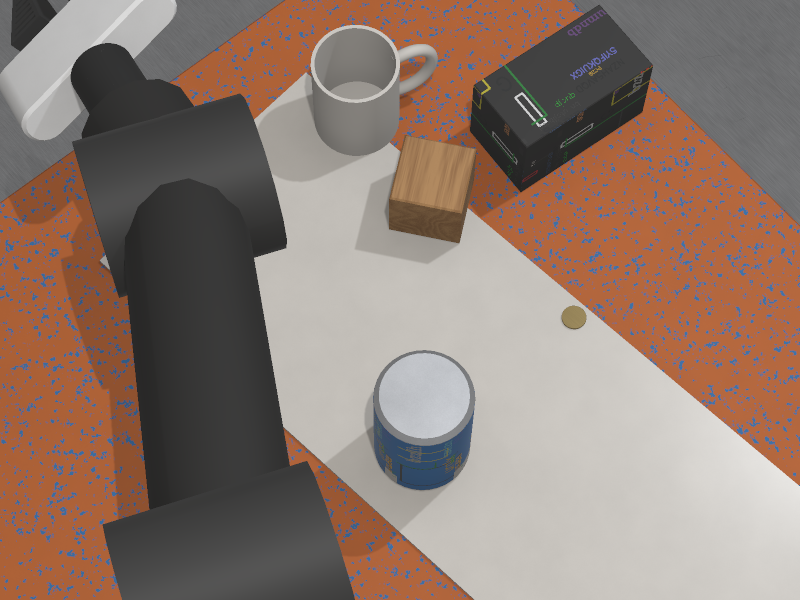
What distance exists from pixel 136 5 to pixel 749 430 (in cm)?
60.5

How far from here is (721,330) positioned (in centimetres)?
166.2

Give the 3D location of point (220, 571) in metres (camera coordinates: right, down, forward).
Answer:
(-0.084, 0.127, 0.985)

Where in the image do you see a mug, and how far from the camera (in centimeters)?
[361,76], 173.3 centimeters

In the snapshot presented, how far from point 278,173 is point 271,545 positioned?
2.478ft

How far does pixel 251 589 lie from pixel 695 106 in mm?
1662

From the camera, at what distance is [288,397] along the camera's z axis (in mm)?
1635

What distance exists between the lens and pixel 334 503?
160.3 centimetres

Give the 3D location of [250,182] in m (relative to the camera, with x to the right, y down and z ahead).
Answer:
(-0.086, -0.068, 1.212)

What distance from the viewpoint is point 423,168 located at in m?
1.650

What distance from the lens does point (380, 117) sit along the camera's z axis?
65.79 inches

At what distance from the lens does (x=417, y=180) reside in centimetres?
164.5

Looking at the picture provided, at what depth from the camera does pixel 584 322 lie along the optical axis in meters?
1.659

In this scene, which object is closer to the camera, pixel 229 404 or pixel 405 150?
pixel 229 404

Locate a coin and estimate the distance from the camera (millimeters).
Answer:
(574, 317), 1661 millimeters

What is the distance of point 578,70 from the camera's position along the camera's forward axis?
5.459 ft

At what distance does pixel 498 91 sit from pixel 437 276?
0.507 feet

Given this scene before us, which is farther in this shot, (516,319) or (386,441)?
(516,319)
